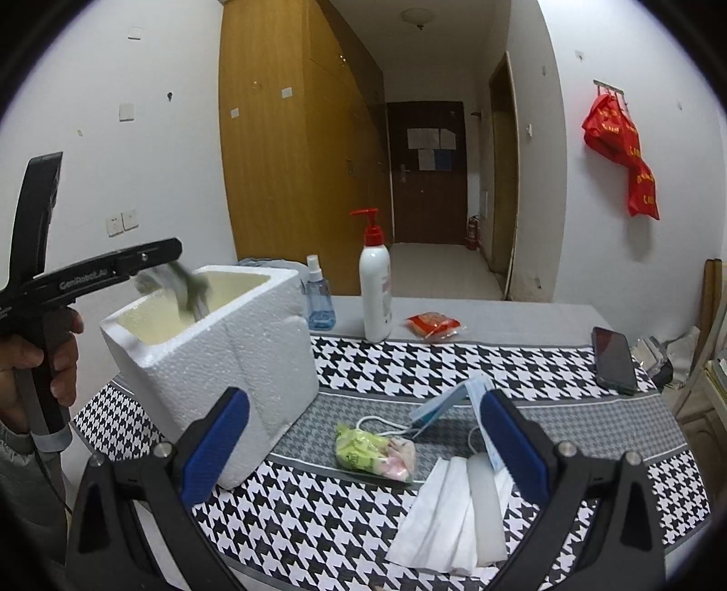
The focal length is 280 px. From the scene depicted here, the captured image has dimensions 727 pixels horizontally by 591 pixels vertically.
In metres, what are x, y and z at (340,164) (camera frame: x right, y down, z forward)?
(-0.162, -1.001, 1.738)

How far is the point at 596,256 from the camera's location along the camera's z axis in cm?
100.0

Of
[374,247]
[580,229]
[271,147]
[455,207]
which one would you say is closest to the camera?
[374,247]

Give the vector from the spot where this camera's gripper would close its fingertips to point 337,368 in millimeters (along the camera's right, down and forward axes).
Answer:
(-38, 46, 258)

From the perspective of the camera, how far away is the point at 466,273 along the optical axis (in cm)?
271.4

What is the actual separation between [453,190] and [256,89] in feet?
9.638

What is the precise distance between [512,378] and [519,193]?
6.103 ft

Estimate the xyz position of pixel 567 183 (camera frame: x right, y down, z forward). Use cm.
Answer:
(91.8, -56.8, 91.3)

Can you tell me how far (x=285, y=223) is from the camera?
1.482 m

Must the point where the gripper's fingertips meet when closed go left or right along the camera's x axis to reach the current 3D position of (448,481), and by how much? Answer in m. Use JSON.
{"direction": "right", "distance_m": 0.075}

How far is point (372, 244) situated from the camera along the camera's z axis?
384 millimetres

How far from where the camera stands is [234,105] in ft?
3.885

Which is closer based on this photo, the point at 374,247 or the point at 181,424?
the point at 181,424

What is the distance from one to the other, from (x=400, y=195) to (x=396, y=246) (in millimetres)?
724

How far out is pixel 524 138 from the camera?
4.452 feet

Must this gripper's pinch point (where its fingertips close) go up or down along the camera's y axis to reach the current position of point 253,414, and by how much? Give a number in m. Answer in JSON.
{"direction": "down", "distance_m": 0.060}

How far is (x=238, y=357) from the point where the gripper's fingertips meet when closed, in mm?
130

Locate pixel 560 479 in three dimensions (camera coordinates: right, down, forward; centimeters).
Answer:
(5.4, 4.6, 5.1)

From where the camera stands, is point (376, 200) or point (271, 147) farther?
point (376, 200)

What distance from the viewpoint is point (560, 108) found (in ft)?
2.554

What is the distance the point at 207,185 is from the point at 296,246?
66.1cm

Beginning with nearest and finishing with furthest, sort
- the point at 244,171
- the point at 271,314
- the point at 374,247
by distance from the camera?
the point at 271,314
the point at 374,247
the point at 244,171

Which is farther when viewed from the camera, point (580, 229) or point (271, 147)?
point (271, 147)

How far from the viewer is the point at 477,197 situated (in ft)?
10.974

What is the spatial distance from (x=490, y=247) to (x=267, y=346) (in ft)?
9.597

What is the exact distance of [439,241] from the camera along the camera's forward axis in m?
3.771

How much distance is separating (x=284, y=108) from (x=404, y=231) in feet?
9.377
